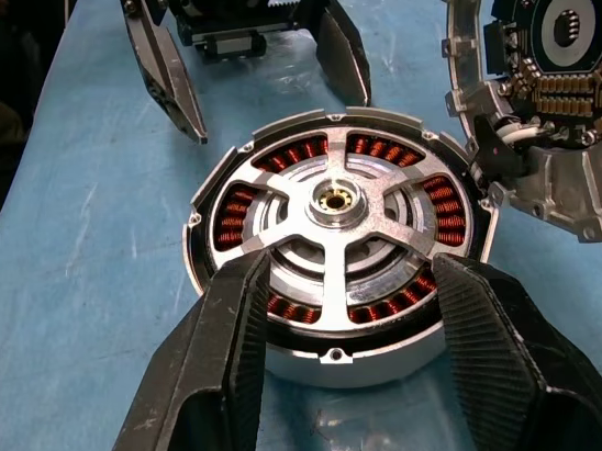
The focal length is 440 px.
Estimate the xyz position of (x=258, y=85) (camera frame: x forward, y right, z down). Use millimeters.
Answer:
(240, -24, -78)

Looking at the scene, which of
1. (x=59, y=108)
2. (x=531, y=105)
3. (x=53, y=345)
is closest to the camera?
(x=531, y=105)

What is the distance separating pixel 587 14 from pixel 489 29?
0.031 m

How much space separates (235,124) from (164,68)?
0.171ft

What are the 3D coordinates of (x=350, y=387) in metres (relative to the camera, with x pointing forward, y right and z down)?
(0.133, 0.015, 0.050)

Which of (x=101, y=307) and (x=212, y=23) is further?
(x=212, y=23)

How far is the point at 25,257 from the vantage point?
0.610ft

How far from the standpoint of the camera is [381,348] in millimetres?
106

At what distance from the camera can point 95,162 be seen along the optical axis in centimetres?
22.0

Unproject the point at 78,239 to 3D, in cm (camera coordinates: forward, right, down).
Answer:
(18.8, -9.6, 0.6)

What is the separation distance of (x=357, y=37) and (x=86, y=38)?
0.221m

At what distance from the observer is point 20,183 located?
219 mm

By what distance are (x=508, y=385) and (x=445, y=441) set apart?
0.066 m

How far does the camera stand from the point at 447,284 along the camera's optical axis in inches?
3.91

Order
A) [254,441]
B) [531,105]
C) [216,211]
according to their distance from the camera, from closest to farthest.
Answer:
[254,441] < [531,105] < [216,211]

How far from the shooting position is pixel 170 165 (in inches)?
8.24

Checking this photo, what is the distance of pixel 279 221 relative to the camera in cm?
13.5

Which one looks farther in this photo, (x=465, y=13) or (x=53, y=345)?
(x=53, y=345)

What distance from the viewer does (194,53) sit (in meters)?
0.266

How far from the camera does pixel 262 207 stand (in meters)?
0.138

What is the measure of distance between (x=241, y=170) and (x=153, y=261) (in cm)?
6.0

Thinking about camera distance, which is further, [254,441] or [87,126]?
[87,126]

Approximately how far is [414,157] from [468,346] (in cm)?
7.6
